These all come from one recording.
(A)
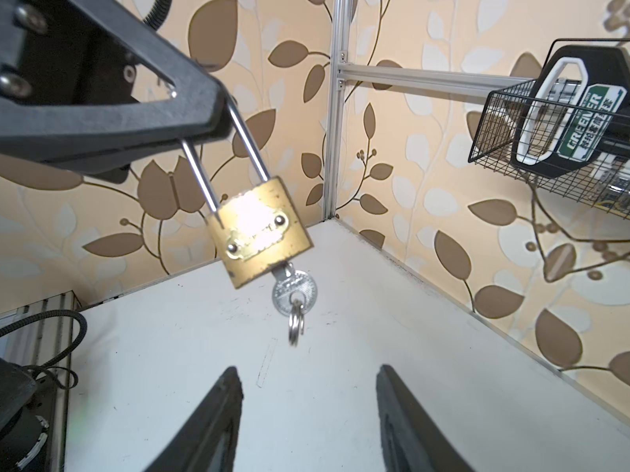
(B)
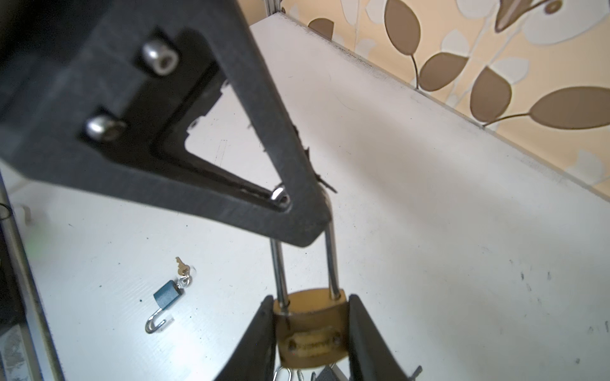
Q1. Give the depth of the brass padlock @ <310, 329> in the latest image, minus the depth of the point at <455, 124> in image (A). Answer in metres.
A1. -0.457 m.

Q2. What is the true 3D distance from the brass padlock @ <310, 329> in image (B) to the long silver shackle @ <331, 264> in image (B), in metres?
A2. 0.024 m.

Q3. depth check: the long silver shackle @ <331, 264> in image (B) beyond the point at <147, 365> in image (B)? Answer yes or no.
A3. No.

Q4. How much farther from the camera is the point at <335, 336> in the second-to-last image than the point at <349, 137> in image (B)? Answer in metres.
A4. 0.111 m.

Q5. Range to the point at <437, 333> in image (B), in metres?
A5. 0.268 m.

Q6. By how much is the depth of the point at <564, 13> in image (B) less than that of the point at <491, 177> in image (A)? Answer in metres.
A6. 0.213 m.

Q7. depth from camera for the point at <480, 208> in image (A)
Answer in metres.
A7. 0.545 m.

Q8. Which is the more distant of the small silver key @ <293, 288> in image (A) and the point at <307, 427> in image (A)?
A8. The point at <307, 427> in image (A).

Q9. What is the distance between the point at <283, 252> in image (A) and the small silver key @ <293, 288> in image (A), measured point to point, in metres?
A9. 0.014 m.

